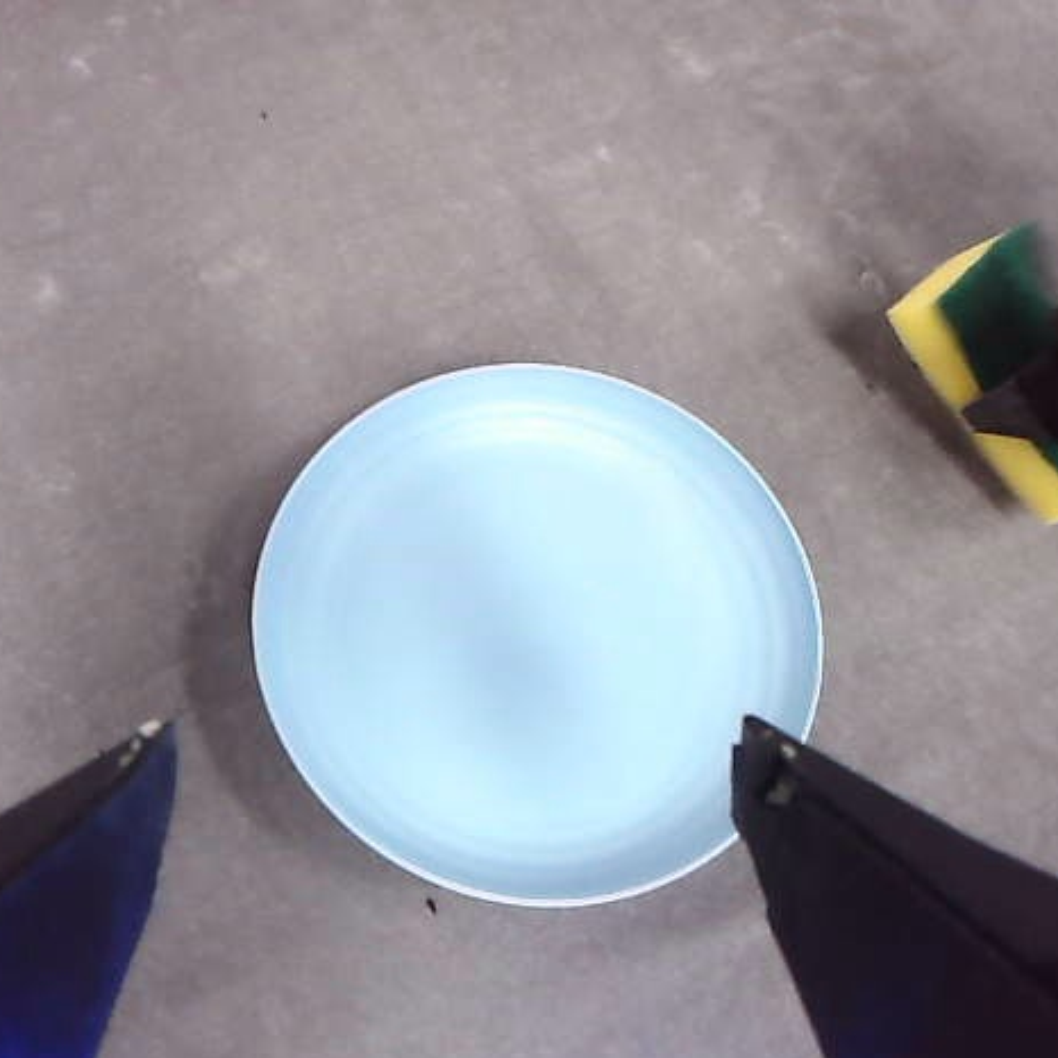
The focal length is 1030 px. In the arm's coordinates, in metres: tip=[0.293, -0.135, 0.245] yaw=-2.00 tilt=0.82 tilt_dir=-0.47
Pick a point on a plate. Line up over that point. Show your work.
Plate: pixel (534, 634)
Going straight down, the gripper lands at: (427, 939)
Offset right in the picture: about 0.038 m
Offset up in the picture: about 0.104 m
Picture right, in the arm's axes = (cos(yaw), sin(yaw)) = (cos(-2.00), sin(-2.00)) = (-0.416, -0.909)
Picture up, in the arm's axes = (-sin(yaw), cos(yaw)) = (0.909, -0.416)
Move = offset right * picture right + offset up * picture up = 0.038 * (-0.416, -0.909) + 0.104 * (0.909, -0.416) = (0.079, -0.078) m
New position = tip + move = (0.293, -0.135) + (0.079, -0.078) = (0.372, -0.213) m
Length of the move = sqrt(0.079^2 + (-0.078)^2) = 0.111 m
Lined up before the move (within 0.02 m)? 0.111 >= 0.02, so no
